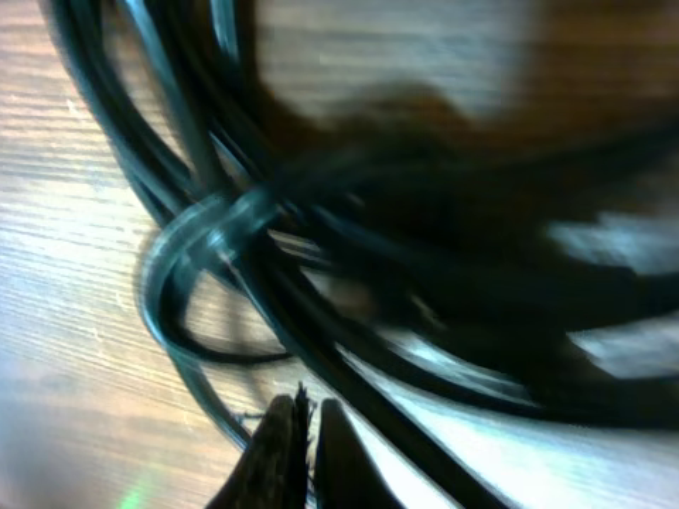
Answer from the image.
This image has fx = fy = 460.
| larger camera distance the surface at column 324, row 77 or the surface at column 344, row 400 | the surface at column 344, row 400 |
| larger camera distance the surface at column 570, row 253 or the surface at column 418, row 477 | the surface at column 418, row 477 |
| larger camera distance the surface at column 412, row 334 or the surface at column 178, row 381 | the surface at column 178, row 381 |
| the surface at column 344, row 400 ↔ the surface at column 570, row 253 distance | 6.0 centimetres |
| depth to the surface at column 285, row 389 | 12.5 centimetres |
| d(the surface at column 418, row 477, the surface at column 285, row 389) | 4.3 centimetres |
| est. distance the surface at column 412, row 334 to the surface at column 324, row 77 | 5.4 centimetres |
